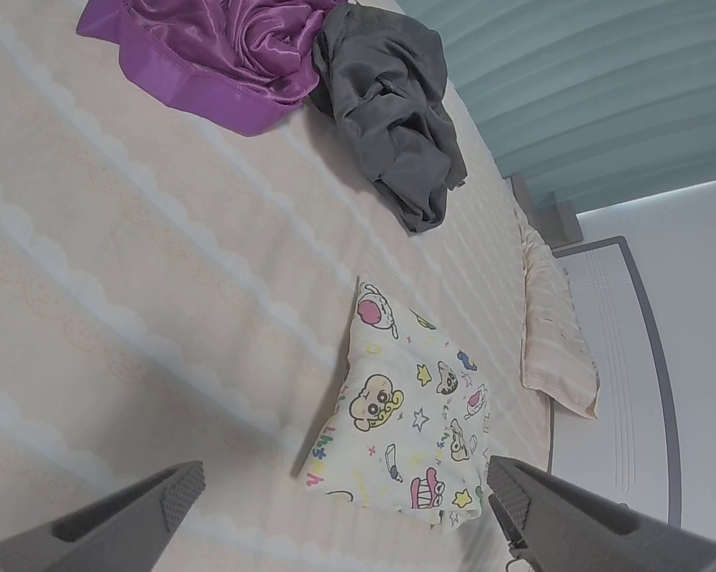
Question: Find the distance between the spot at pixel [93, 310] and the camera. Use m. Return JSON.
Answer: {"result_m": 0.129}

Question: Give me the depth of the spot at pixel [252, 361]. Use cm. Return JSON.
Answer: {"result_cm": 19.7}

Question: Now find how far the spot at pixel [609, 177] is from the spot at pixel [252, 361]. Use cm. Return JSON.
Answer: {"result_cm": 193.3}

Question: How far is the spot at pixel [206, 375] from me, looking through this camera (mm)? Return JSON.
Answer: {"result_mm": 169}

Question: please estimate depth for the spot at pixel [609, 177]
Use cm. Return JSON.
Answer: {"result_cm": 132.2}

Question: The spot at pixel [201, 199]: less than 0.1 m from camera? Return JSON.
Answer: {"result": false}

